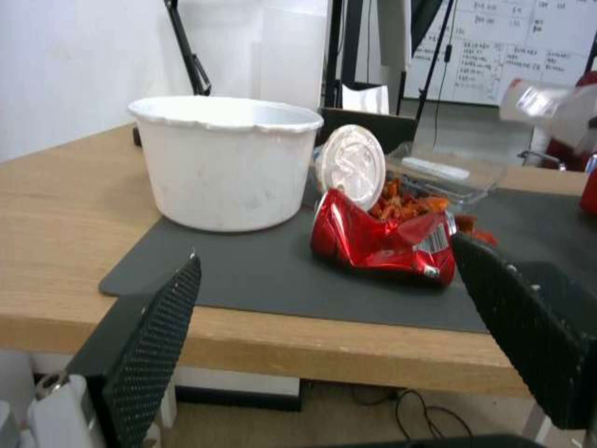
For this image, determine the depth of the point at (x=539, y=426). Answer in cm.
102 cm

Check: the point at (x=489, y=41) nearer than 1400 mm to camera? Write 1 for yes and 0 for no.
0

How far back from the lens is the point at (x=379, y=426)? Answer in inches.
45 in

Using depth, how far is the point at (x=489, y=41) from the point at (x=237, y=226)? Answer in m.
2.73 m

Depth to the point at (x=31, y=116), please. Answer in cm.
81 cm

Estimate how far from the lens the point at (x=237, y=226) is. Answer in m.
0.33 m

